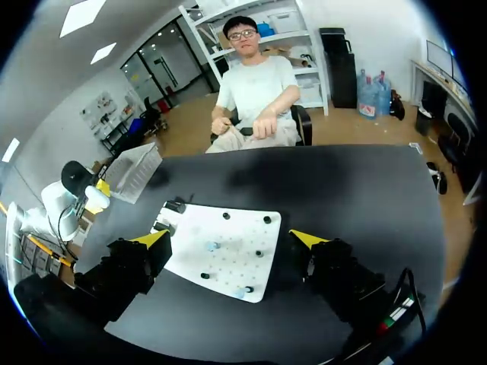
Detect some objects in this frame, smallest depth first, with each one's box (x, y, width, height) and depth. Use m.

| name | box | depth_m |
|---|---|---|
| white perforated board | [154, 205, 128, 98] | 0.254 |
| white storage box | [105, 143, 57, 61] | 0.697 |
| black office chair | [210, 105, 102, 41] | 0.761 |
| cardboard box | [218, 32, 15, 17] | 1.227 |
| white storage box | [297, 77, 24, 27] | 1.517 |
| black office chair | [140, 97, 21, 35] | 3.065 |

